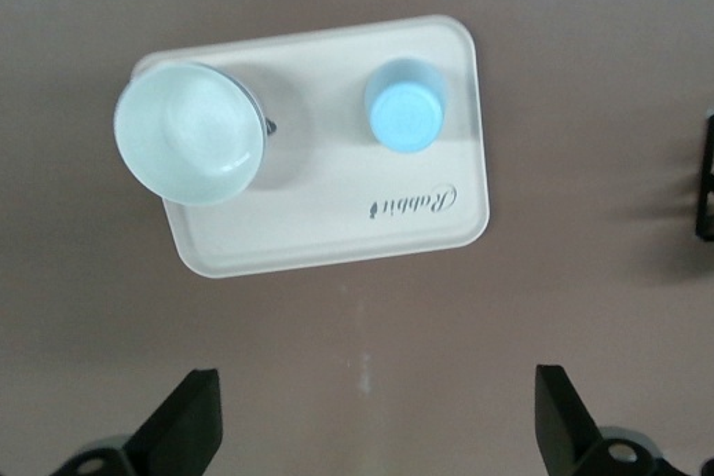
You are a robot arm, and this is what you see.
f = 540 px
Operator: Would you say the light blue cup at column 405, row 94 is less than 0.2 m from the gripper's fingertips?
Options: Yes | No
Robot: No
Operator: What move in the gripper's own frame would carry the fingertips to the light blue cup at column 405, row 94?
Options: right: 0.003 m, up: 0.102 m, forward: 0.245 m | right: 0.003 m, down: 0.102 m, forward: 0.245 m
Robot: right: 0.003 m, up: 0.102 m, forward: 0.245 m
